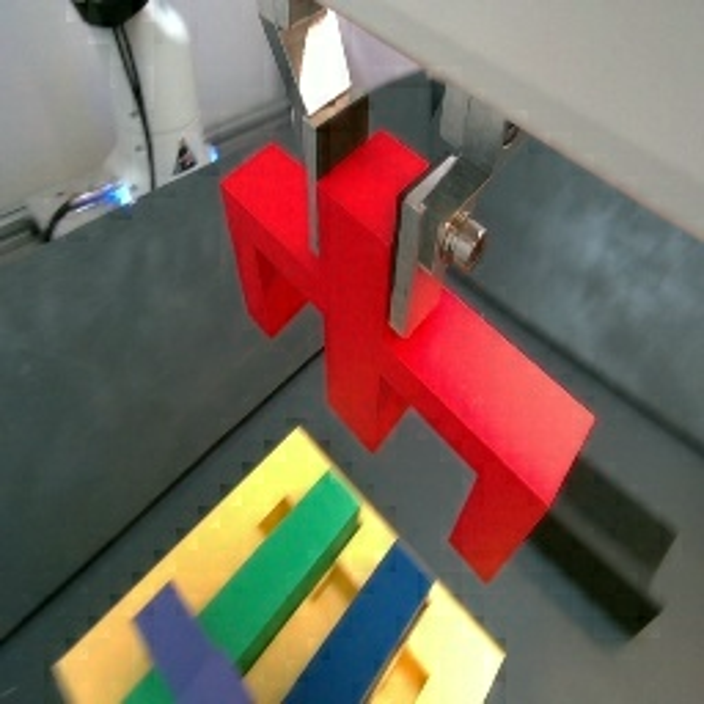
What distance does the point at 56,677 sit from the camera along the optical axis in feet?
1.12

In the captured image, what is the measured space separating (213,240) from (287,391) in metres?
0.16

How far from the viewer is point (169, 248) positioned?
0.45 metres

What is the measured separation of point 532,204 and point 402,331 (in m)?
0.57

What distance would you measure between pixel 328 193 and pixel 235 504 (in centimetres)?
29.2

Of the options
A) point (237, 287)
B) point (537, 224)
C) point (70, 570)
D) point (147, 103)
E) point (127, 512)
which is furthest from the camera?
point (537, 224)

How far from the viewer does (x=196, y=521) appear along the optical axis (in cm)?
42.4

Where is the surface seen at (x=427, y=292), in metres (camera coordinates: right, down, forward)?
(0.026, -0.014, 0.132)

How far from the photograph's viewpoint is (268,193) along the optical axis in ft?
0.59

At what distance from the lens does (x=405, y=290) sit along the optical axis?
125mm

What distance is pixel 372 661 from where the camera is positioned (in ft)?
0.94

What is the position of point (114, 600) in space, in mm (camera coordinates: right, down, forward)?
(-203, 163, 377)

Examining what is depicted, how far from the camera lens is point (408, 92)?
2.195 ft

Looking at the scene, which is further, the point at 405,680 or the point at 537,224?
the point at 537,224

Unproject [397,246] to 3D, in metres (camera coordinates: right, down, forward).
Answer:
(0.016, -0.024, 0.125)

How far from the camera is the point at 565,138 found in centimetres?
6.5

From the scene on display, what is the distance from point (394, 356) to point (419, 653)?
244 millimetres

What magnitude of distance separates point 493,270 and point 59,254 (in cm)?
54.4

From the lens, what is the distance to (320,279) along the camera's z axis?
0.16 m

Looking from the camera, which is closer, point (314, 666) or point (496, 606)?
point (314, 666)

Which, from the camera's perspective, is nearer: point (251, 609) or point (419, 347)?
point (419, 347)

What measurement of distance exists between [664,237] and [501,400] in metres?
0.56

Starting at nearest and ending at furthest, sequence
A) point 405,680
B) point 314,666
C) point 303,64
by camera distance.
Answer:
point 303,64
point 314,666
point 405,680
